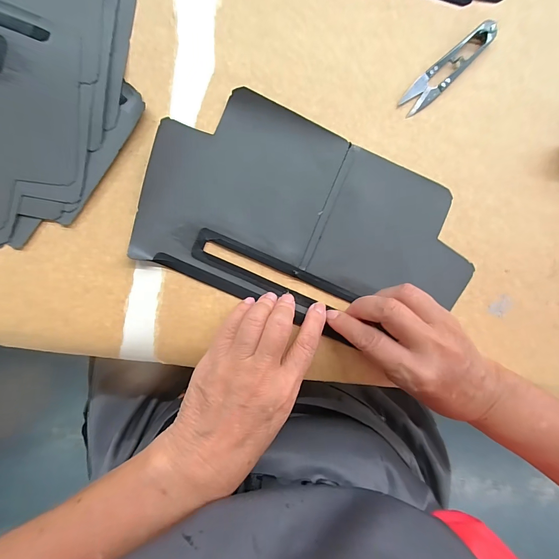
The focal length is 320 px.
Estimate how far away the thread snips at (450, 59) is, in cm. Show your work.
Opposite edges: (399, 107), (494, 21)
Real span ≈ 11.2 cm
Span in the image = √((494 − 399)² + (107 − 21)²) = 128 px
Depth = focal length × real span / span in the image = 320 × 11.2 / 128 = 28.0 cm
